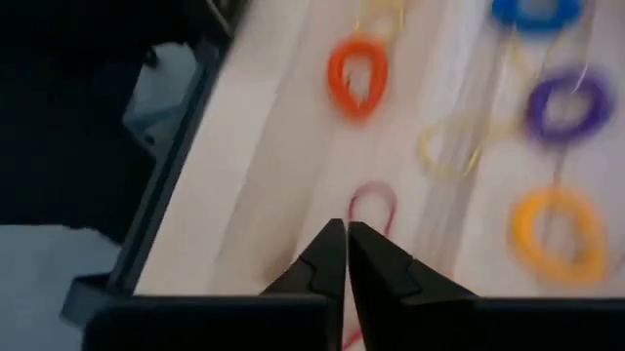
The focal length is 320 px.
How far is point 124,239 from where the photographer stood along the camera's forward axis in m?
0.207

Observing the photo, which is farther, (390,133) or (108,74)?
(108,74)

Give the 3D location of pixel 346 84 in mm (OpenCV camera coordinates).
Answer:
(21, -61, 207)

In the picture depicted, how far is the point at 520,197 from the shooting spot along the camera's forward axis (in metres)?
0.188

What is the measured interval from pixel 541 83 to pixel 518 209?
0.081 meters

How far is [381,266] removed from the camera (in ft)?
0.223

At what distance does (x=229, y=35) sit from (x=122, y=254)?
6.47 inches

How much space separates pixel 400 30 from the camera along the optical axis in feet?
0.715

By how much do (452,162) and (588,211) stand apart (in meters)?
0.081

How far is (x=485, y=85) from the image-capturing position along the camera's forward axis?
20.4 cm

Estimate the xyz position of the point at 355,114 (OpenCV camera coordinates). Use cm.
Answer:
(2.7, -4.0, 20.2)

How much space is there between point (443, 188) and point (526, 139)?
6.1 cm

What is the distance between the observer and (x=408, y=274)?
64 mm

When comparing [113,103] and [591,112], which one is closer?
[591,112]

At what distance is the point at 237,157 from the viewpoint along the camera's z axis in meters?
0.211

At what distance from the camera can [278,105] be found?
0.707ft
